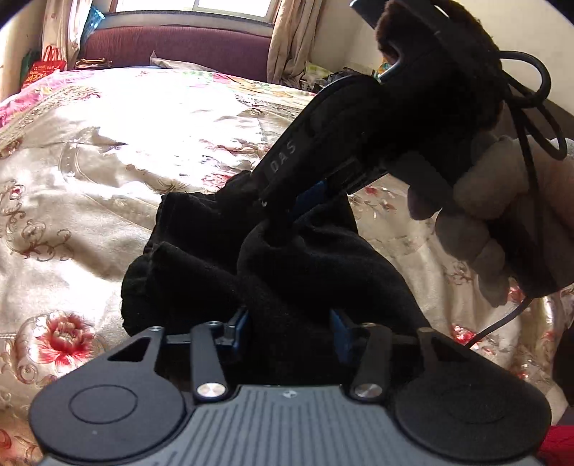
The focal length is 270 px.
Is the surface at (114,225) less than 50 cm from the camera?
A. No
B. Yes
B.
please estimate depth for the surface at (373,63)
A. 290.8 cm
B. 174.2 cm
B.
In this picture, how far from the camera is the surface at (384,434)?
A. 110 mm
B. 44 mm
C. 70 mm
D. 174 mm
B.
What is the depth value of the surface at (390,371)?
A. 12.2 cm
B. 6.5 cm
B.
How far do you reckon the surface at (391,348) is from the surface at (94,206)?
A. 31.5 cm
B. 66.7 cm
A.
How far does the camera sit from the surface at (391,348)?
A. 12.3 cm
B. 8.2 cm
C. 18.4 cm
B.
